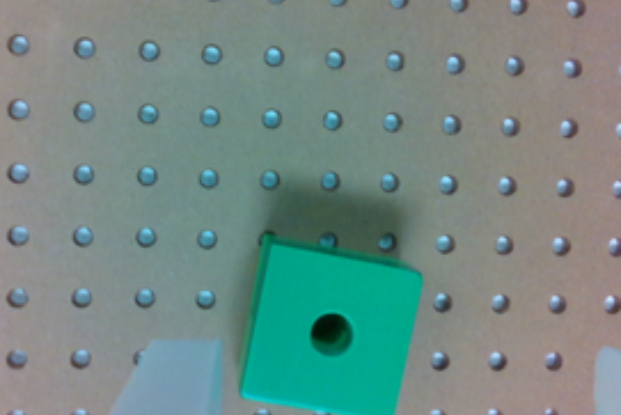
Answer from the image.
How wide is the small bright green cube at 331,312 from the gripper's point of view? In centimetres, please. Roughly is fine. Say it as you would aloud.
six centimetres
